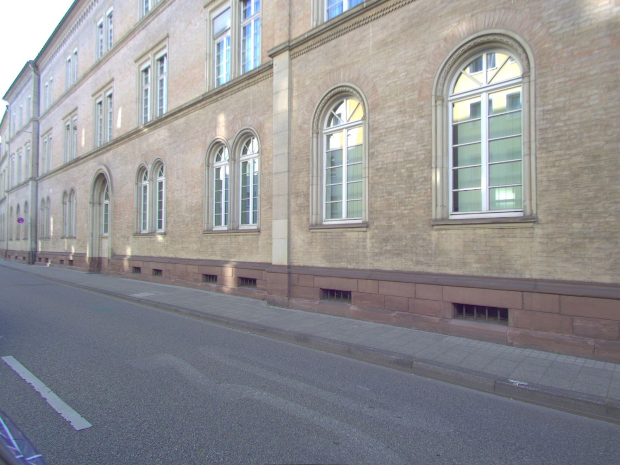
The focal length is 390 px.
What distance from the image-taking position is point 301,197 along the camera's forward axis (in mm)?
8643

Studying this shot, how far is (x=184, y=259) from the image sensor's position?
1280cm

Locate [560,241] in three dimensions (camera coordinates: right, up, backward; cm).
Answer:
(337, -12, -522)

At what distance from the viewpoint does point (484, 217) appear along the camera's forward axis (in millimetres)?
5906

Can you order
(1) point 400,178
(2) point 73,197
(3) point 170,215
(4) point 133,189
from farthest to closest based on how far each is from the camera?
(2) point 73,197
(4) point 133,189
(3) point 170,215
(1) point 400,178

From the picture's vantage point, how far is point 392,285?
6862 mm

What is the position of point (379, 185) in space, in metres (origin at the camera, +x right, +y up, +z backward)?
(1.31, 0.87, -7.22)

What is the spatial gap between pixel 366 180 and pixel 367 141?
2.38 ft

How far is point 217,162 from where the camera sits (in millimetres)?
11991

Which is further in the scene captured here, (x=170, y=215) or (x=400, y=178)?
(x=170, y=215)

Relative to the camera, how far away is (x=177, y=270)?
42.5ft

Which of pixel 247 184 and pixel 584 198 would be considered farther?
pixel 247 184

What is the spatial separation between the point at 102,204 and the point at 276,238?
47.5 feet

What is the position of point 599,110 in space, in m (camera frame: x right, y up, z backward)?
(3.71, 1.52, -4.97)

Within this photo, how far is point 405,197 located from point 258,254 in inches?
183

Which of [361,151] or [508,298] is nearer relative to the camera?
[508,298]

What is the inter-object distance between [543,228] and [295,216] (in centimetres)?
492

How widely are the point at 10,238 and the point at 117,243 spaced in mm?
23682

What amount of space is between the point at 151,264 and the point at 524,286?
12.6 metres

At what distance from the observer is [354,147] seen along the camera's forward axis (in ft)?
27.7

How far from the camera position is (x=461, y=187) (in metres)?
6.36

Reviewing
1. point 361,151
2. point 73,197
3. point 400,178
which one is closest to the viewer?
point 400,178

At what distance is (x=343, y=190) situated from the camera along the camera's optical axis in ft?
26.5
